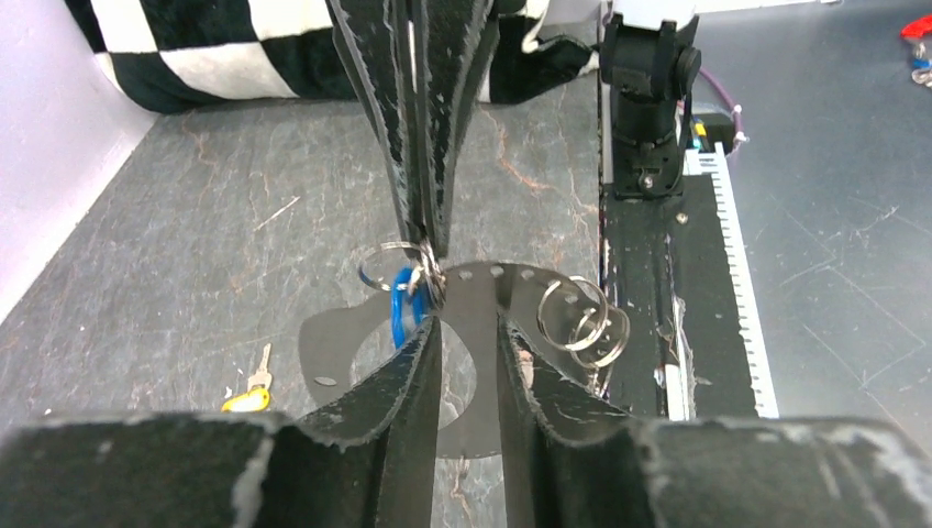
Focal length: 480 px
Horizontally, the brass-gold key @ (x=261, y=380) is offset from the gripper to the left.
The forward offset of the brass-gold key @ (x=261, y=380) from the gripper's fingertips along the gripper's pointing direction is 12.7cm.
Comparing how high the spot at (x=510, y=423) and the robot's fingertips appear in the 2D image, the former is lower.
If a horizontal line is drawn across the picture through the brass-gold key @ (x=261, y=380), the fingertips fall above it.
